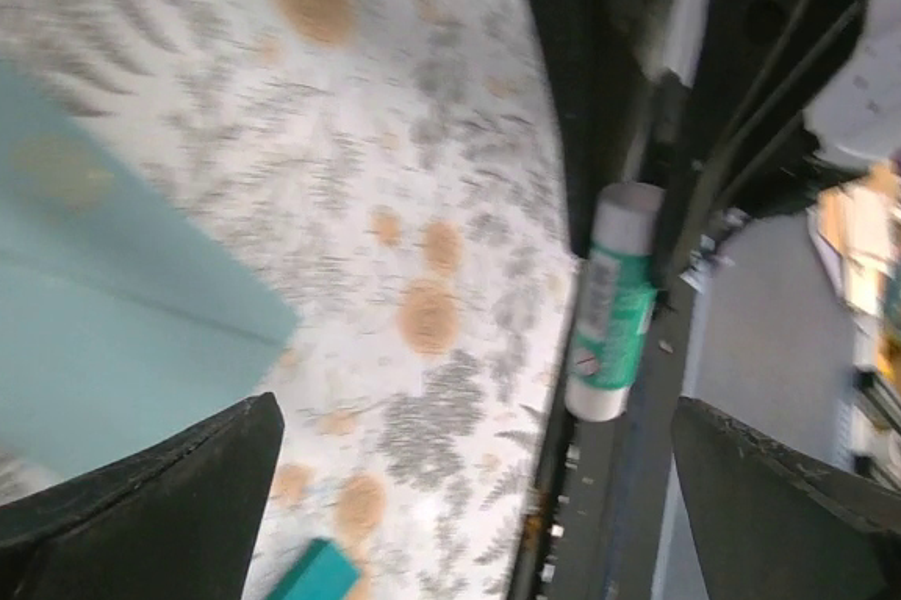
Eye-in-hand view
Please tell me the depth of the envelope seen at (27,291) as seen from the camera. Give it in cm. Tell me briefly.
Looks like 23.9cm.
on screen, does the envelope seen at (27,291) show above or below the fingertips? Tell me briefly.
The envelope seen at (27,291) appears above the fingertips in the 2D image.
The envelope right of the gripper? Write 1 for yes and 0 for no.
0
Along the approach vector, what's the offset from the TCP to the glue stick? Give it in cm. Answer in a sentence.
That'd be 4.4cm.
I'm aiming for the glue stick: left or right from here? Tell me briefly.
Easy: right.
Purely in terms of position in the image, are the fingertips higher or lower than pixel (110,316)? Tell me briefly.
In the image, the fingertips appear lower than pixel (110,316).
